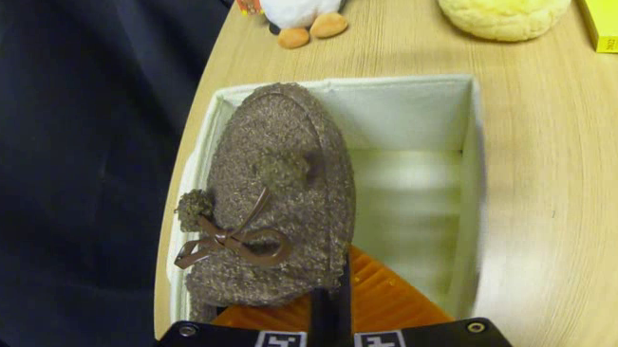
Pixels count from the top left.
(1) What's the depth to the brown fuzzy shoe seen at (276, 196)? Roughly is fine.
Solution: 13 centimetres
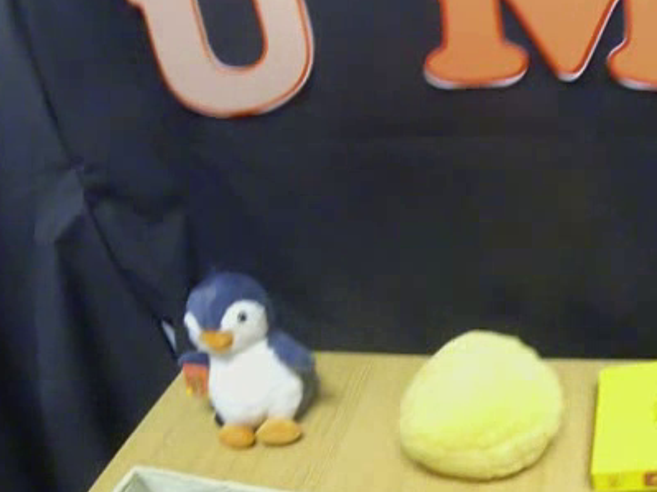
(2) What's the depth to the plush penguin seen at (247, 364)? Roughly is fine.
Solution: 60 centimetres
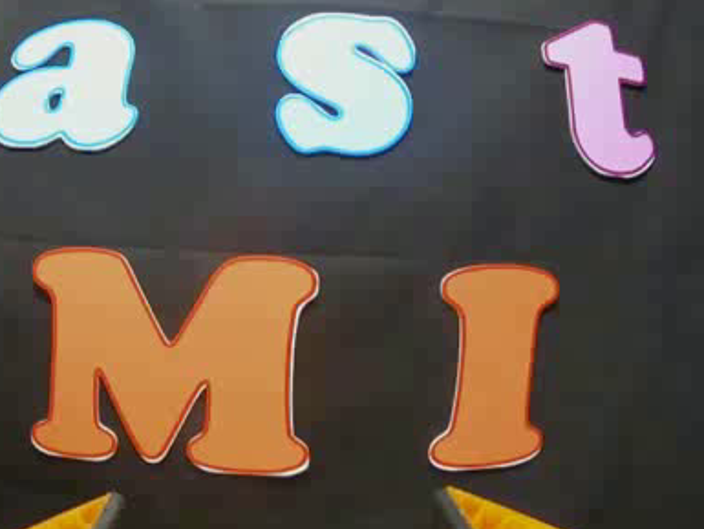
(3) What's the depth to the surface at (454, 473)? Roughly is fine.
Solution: 72 centimetres
